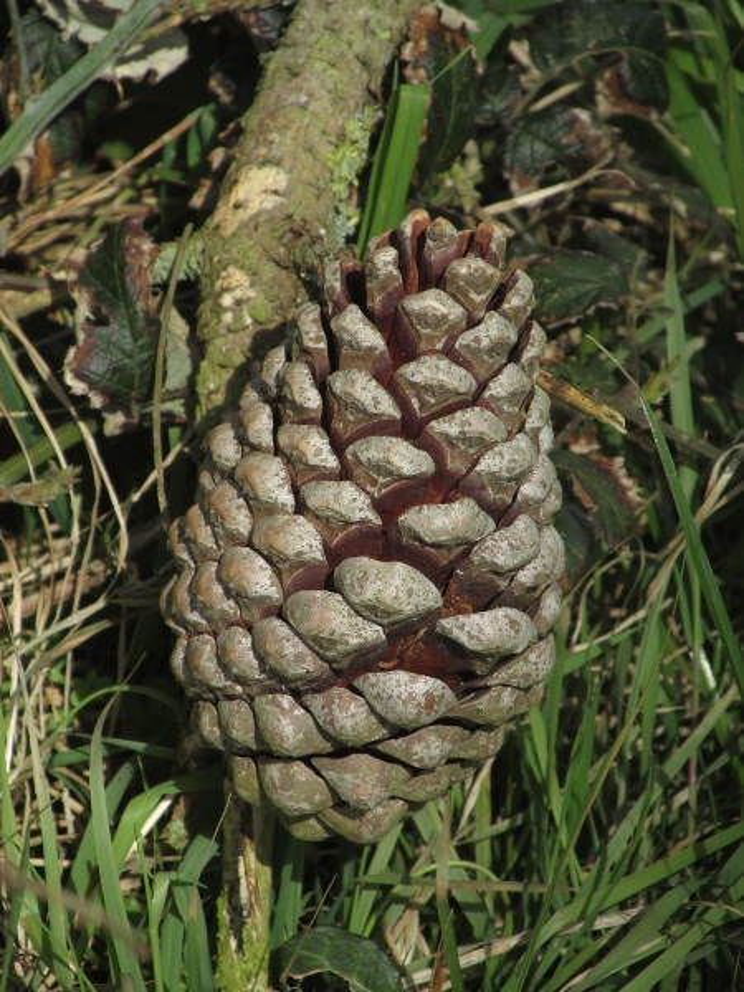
Based on the photo, the length of the pine cone at <377, 543> is estimated at 4.1 in.
The estimated depth of the grass blade at <108, 862> from the camera is 10.4 in.
From the image, the width of the pine cone at <377, 543> is estimated at 2.4 in.
